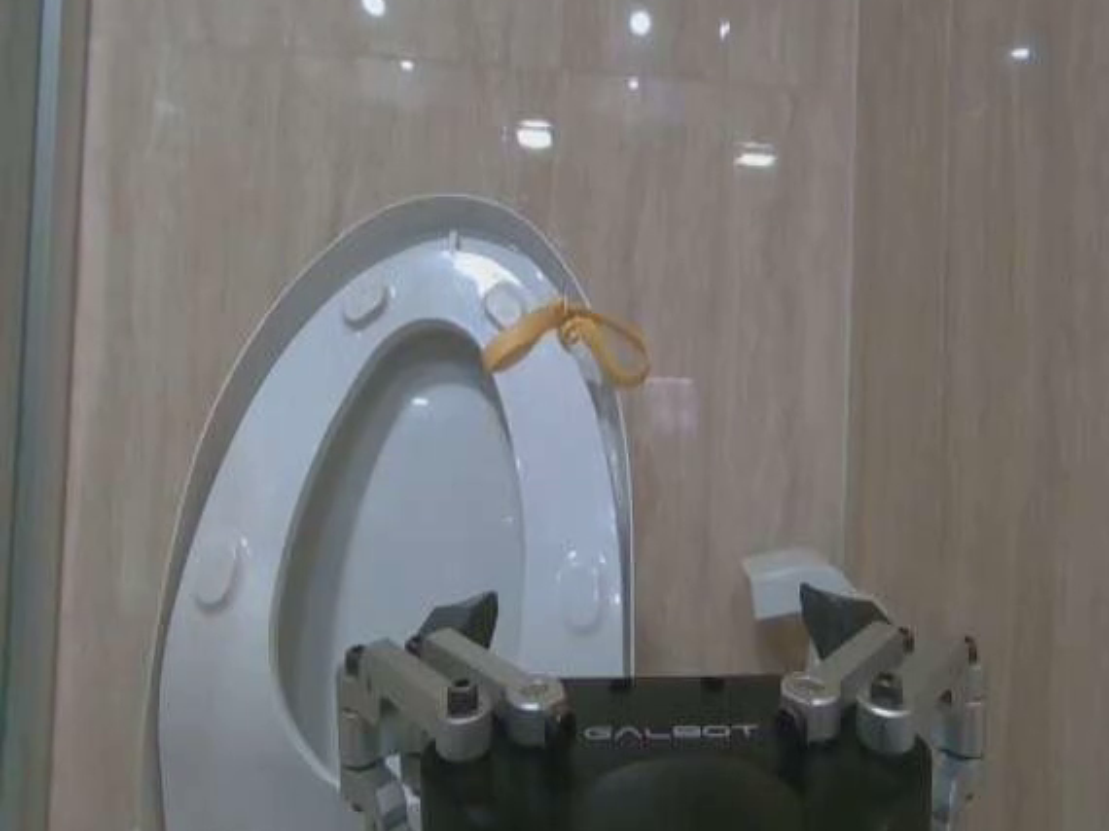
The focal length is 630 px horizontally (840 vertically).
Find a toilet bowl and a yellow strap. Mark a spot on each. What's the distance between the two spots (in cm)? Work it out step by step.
Toilet bowl: pixel (378, 479), depth ≈ 57.9 cm
Yellow strap: pixel (576, 324), depth ≈ 54.9 cm
Gap in the image plane ≈ 21.3 cm
Depth gap = 57.9 - 54.9 = 3.0 cm
Distance = √(gap in the image plane² + depth gap²) = √(21.3² + 3.0²) = 21.5 cm
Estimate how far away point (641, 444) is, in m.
0.683
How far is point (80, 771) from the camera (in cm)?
65.8
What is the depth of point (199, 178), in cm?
73.1
